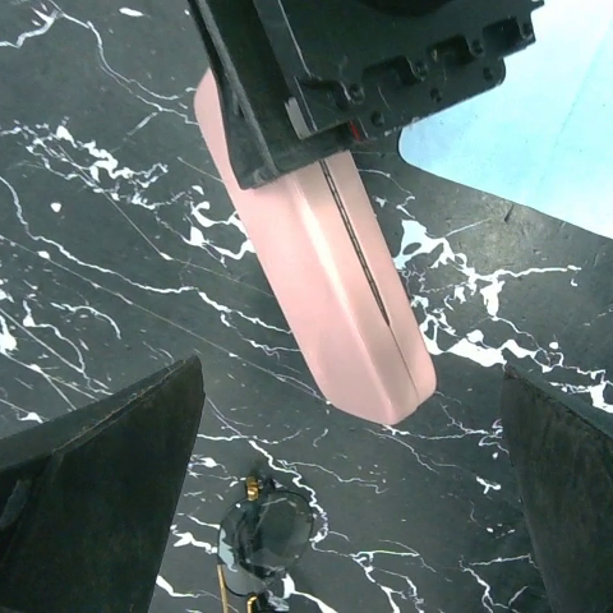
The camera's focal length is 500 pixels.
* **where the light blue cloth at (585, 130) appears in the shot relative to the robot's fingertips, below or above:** Above.
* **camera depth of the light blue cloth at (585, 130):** 24.3 centimetres.
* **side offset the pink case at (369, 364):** Right by 0.9 centimetres.
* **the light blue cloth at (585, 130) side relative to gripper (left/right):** Right.
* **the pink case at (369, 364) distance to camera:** 19.7 centimetres.
